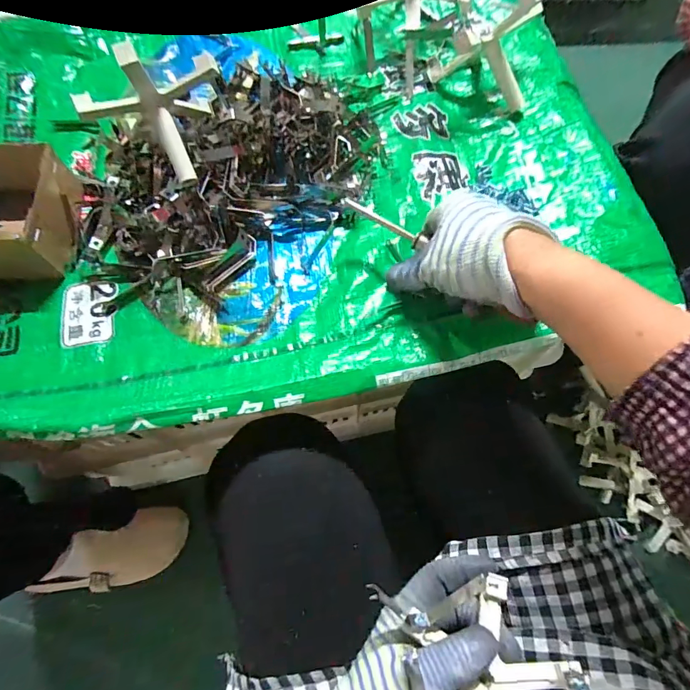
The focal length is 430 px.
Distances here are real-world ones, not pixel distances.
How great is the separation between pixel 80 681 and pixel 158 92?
2.270ft

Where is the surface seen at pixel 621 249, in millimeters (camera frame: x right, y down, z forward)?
(226, -78, 353)

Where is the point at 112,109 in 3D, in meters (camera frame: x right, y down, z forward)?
(-0.178, -0.180, 0.330)

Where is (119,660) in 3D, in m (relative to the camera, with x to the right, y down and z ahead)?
(-0.304, 0.426, 0.581)

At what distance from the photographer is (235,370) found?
321 mm

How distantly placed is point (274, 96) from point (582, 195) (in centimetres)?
28.5

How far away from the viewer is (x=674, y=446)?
0.697 feet

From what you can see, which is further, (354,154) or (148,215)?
(354,154)

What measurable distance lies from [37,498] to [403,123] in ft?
1.869

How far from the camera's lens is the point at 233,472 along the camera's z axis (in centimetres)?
37.6

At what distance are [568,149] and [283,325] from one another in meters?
0.306

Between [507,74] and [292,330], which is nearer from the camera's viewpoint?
[292,330]

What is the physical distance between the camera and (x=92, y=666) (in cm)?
56.4

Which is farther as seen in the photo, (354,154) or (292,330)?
(354,154)

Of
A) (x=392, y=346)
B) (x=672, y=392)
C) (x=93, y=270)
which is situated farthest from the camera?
(x=93, y=270)

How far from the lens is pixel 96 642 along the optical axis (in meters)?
0.571

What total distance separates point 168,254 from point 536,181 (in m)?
0.328

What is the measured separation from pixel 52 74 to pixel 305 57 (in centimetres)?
26.6

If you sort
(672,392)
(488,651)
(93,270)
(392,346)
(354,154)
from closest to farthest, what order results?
(672,392) < (488,651) < (392,346) < (93,270) < (354,154)

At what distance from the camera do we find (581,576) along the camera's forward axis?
317mm

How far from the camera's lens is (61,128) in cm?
43.2

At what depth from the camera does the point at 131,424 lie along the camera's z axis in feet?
0.970

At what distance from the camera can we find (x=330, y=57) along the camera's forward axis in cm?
46.1
